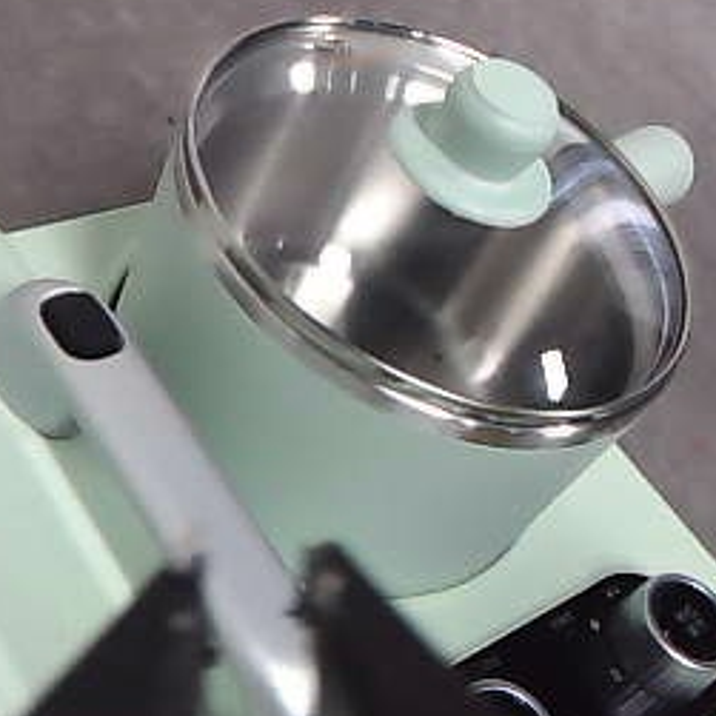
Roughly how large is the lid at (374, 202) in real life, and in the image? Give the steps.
Physical span ≈ 15.2 cm
Edges: (187, 123), (684, 333)
Span in pixels = √((684 − 187)² + (333 − 123)²) = 540 px
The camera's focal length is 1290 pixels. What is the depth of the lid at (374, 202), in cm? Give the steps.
Depth = focal length × physical span ÷ span in pixels = 1290 × 15.2 ÷ 540 = 36.3 cm
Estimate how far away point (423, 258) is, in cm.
35.6
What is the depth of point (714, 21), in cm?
84.1
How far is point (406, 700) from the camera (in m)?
0.090
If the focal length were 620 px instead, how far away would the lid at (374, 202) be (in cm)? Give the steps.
Depth = focal length × physical span ÷ span in pixels = 620 × 15.2 ÷ 540 = 17.5 cm
